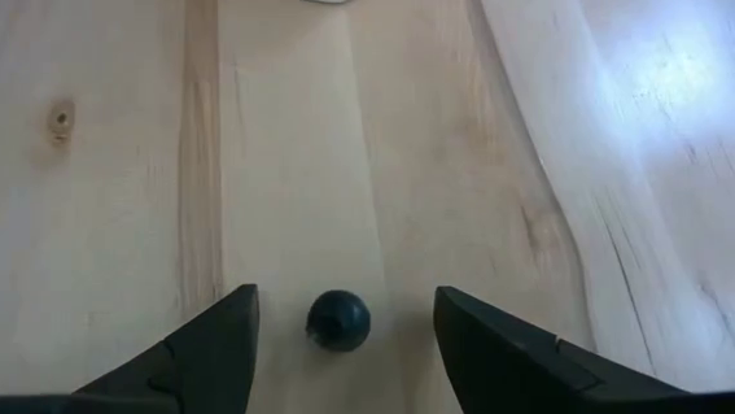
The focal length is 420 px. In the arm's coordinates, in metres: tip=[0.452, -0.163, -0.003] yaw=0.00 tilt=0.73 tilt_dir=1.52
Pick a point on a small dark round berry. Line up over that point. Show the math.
Small dark round berry: pixel (337, 319)
Spot straight below the gripper: (358, 305)
Gap right in the picture ≈ -0.005 m
Gap up in the picture ≈ -0.004 m
Picture right, in the arm's axes = (cos(yaw), sin(yaw)) = (cos(0.00), sin(0.00)) = (1.000, 0.000)
Picture up, in the arm's axes = (-sin(yaw), cos(yaw)) = (0.000, 1.000)
Move = gap right × picture right + gap up × picture up = -0.005 × (1.000, 0.000) + (-0.004) × (0.000, 1.000) = (-0.005, -0.004) m
Goal = tip + move = (0.452, -0.163) + (-0.005, -0.004) = (0.447, -0.167) m
Distance to move = √((-0.005)² + (-0.004)²) = 0.006 m
Lined up already (within 0.02 m)? 0.006 < 0.02, so yes
